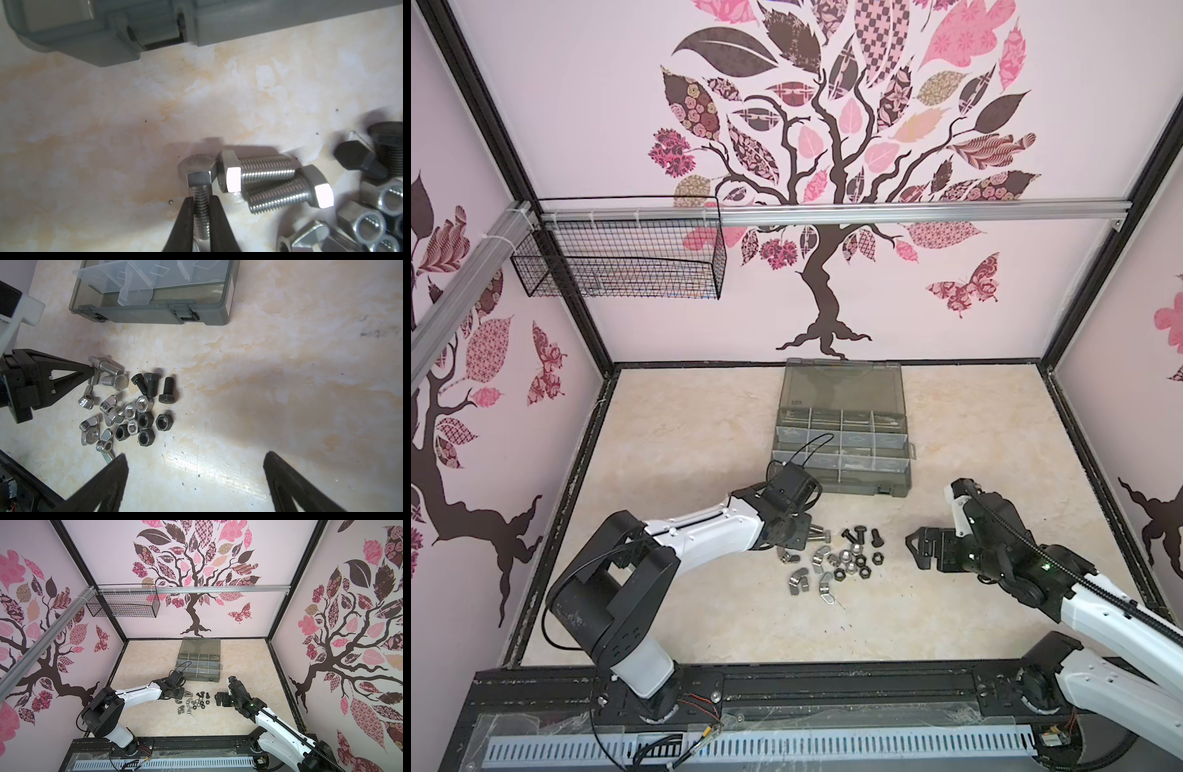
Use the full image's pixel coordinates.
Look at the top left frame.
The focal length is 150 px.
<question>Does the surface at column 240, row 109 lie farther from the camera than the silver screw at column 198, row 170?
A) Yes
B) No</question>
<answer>A</answer>
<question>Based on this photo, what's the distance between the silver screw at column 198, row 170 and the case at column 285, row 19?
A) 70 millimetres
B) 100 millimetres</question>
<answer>B</answer>
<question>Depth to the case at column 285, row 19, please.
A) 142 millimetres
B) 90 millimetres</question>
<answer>B</answer>
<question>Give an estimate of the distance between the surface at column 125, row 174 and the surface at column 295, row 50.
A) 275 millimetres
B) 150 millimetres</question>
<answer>B</answer>
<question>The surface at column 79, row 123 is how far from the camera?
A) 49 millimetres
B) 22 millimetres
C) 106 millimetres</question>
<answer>C</answer>
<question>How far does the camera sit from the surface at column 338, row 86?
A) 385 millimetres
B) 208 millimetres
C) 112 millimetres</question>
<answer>C</answer>
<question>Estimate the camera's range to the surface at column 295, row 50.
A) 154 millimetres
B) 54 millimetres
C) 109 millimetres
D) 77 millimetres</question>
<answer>C</answer>
